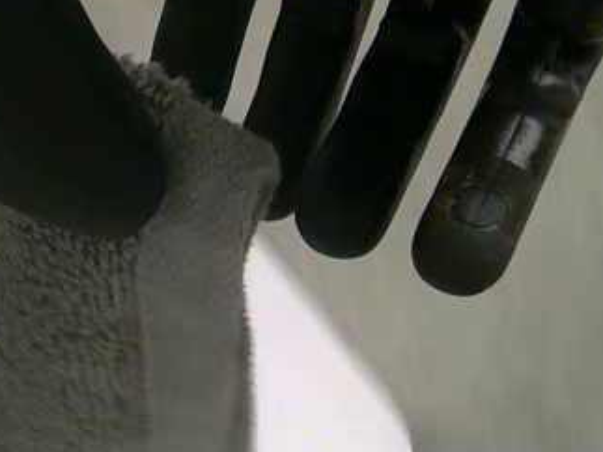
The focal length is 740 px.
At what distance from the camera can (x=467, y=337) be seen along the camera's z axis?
62.4 cm

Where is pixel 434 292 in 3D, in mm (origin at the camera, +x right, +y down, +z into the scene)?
(109, 56, 621)

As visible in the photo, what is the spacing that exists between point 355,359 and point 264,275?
11.8 cm

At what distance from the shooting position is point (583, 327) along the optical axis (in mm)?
604

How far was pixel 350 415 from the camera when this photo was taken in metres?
0.558

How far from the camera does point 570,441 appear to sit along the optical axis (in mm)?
628

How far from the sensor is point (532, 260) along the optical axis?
0.600 metres

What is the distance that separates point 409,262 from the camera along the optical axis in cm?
61.9

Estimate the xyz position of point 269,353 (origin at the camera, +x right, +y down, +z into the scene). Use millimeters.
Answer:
(-22, 88, 503)

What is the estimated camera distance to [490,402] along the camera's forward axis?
635mm

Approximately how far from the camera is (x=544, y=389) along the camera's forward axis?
623mm

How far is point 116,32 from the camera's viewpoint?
621 mm

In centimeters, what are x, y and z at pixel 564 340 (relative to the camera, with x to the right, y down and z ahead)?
(21.2, 9.4, 61.0)
